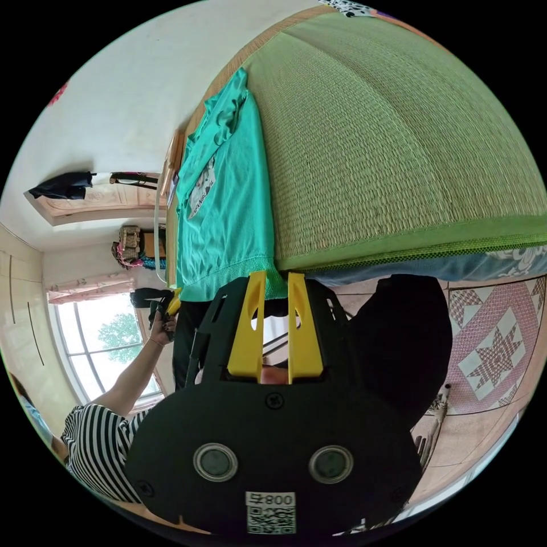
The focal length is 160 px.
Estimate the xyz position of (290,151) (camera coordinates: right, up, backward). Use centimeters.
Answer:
(2.1, 17.6, -18.6)

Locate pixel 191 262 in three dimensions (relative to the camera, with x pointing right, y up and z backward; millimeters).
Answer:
(-286, 48, -499)

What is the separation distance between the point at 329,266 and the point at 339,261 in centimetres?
1.4

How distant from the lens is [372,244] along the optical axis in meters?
0.129

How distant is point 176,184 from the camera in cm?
79.5

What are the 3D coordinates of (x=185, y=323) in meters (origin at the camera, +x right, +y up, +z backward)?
(-0.302, -0.158, -0.472)

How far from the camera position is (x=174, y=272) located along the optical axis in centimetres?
84.1

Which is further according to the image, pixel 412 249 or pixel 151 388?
pixel 151 388

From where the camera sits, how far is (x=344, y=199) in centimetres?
14.4

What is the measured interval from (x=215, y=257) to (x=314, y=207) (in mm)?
266

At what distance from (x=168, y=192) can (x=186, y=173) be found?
0.586 meters

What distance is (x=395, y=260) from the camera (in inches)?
4.63

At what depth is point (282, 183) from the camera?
20.3 centimetres

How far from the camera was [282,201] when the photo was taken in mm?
207

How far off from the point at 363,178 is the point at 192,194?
602mm

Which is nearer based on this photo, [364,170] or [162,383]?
[364,170]

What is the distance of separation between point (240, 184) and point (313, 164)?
158mm

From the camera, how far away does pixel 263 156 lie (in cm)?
21.4

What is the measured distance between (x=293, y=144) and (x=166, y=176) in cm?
104.0

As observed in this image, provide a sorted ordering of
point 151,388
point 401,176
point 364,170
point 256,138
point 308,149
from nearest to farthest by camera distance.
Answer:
point 401,176
point 364,170
point 308,149
point 256,138
point 151,388

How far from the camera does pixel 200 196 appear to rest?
445 mm

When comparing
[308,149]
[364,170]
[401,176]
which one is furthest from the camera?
[308,149]

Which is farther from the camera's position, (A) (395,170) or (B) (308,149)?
(B) (308,149)
